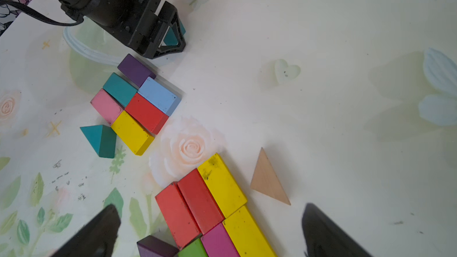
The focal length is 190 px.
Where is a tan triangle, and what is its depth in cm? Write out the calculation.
Position in the image: (265, 183)
Edge pixels: (251, 188), (277, 175)
Size in the image = √((277 - 251)² + (188 - 175)²) = 29 px
True size ≈ 2.8 cm
Distance = focal length × true size / size in the image = 190 × 2.8 / 29 = 18.3 cm
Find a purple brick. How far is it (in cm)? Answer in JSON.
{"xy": [132, 68], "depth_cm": 30.0}
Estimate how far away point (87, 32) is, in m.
0.375
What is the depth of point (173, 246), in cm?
22.5
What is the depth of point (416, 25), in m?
0.236
